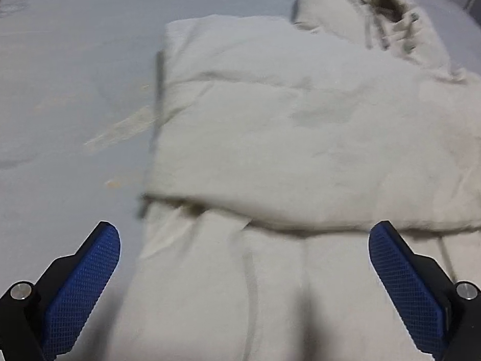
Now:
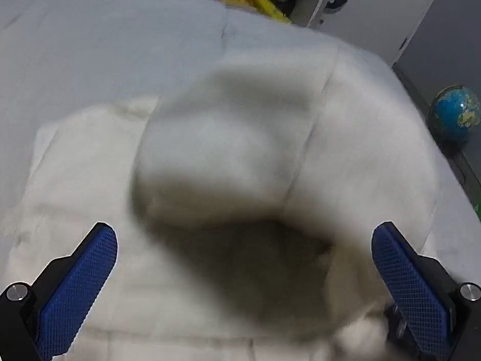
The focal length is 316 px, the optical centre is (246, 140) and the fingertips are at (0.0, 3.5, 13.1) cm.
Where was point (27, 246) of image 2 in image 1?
[189, 116]
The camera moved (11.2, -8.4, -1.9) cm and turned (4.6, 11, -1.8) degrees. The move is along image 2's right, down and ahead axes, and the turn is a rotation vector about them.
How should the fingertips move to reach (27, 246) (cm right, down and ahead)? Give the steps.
Match in image 1: (189, 116)
Lens distortion: too large to triangulate
Depth: about 22.2 cm
Right of the camera: about -19.7 cm
Down from the camera: about 9.4 cm
From the fingertips = (right, down, depth) - fingertips = (-19.7, 9.4, 22.2) - (0.0, 3.5, 13.1) = (-19.7, 5.9, 9.1) cm
Would closing now pinch that exact spot? no
